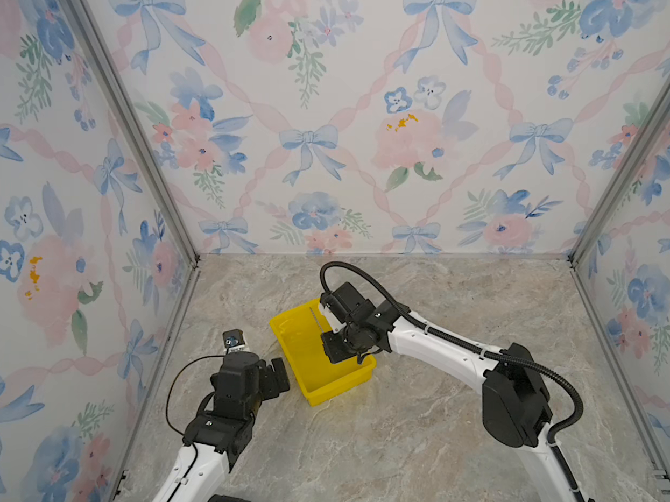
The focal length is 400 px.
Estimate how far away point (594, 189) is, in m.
1.079
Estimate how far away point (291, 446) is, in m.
0.875
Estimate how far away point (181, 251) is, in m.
1.205
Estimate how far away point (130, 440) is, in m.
0.928
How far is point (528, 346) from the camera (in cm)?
103.1
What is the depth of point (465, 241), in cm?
123.1
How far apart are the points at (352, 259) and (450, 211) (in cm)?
31.9
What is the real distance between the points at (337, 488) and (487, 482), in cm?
31.0
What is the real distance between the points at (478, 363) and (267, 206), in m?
0.784
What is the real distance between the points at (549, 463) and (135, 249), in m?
0.979
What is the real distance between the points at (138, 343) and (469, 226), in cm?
93.9
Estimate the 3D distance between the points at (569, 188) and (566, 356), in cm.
44.8
